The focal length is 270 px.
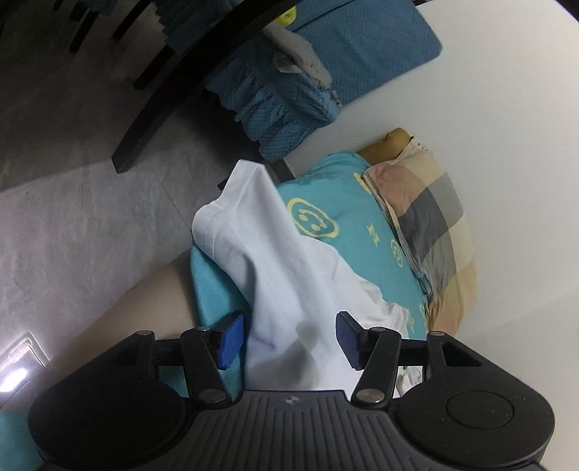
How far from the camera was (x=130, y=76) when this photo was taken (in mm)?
638

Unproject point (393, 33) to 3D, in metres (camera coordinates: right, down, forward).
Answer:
(0.373, -0.829, 0.712)

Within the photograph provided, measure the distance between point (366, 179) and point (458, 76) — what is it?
26.94 inches

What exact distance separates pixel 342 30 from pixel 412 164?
0.576m

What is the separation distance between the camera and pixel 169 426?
4.6 cm

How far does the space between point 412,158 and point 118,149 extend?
861mm

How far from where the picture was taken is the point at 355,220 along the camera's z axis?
439 mm

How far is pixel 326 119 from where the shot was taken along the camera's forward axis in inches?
25.88

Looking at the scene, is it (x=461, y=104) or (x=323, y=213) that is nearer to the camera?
(x=323, y=213)

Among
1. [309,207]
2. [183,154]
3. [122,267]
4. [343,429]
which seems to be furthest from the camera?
[183,154]

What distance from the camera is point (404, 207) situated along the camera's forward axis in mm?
730

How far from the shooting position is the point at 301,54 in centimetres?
59.2

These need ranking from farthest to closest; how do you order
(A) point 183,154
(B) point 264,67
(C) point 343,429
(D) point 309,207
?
1. (A) point 183,154
2. (B) point 264,67
3. (D) point 309,207
4. (C) point 343,429

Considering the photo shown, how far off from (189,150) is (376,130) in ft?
2.282

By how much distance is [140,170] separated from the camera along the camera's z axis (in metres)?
0.592

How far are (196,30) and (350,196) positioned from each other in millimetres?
602

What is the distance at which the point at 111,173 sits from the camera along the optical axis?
0.519 m

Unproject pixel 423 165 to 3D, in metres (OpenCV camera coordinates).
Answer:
(0.424, -0.291, 0.786)

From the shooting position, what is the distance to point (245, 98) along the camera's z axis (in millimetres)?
636

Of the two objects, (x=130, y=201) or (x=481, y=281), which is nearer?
(x=130, y=201)

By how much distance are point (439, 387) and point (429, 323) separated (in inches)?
34.83

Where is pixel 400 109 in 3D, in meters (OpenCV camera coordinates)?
(0.417, -0.564, 0.892)

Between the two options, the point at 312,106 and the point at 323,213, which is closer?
the point at 323,213
